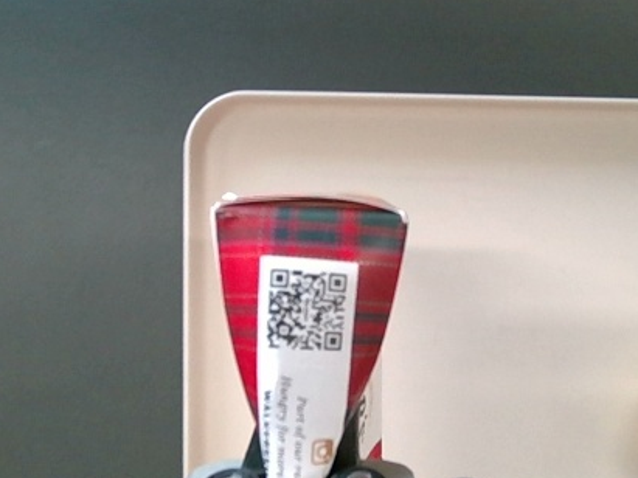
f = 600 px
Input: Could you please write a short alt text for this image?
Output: A gripper holds a tartan-patterned package with a white label above a pale tray on a dark surface.
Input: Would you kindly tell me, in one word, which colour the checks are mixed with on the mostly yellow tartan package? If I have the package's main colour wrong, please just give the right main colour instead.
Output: Red
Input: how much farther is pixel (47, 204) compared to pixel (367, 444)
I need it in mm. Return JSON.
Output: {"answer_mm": 209}
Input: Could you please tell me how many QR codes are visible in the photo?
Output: Just one QR code.
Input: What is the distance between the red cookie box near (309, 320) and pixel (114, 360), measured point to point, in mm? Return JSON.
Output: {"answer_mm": 277}
